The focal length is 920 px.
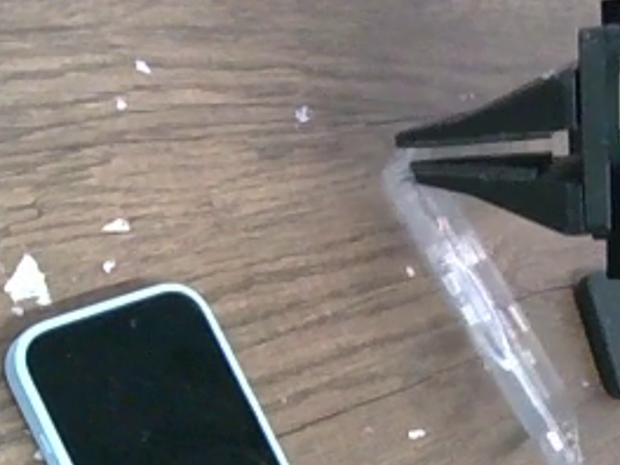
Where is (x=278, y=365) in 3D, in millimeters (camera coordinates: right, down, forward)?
(-12, 52, 356)

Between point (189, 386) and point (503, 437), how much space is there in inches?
6.51

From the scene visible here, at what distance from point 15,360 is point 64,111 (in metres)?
0.11

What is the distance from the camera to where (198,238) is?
361 millimetres

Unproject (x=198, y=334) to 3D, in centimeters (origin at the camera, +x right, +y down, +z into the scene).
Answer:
(-3.9, 3.7, 32.8)

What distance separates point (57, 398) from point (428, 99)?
0.888 ft

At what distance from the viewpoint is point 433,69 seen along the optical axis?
1.644 feet

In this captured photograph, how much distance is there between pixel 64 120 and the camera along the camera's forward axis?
351mm

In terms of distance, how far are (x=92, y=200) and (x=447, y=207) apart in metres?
0.18

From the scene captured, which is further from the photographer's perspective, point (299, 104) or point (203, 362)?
point (299, 104)

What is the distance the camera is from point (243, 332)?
35.4 cm

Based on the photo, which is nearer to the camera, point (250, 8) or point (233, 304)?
point (233, 304)

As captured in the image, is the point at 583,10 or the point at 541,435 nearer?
the point at 541,435

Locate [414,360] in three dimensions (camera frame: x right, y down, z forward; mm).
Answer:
(46, 56, 399)

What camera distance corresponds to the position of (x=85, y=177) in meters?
0.34

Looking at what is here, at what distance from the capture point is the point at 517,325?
17.63 inches

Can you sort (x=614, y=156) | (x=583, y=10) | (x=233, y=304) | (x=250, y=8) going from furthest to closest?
1. (x=583, y=10)
2. (x=250, y=8)
3. (x=233, y=304)
4. (x=614, y=156)

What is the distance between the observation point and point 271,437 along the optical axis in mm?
326

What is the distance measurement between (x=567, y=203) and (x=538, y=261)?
0.16 meters

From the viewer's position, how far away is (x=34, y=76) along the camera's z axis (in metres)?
0.35

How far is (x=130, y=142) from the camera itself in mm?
363

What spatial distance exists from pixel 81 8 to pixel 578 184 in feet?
0.67

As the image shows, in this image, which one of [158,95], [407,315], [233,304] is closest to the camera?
[233,304]
